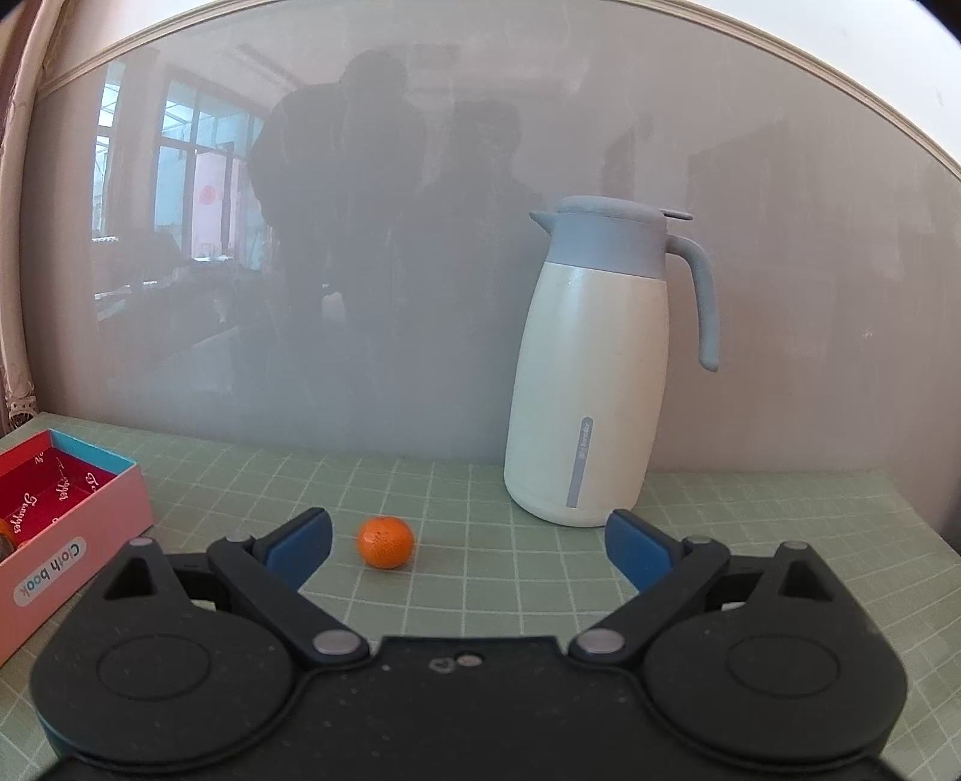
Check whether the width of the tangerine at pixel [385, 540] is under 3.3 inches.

Yep

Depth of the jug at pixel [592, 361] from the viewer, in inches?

13.0

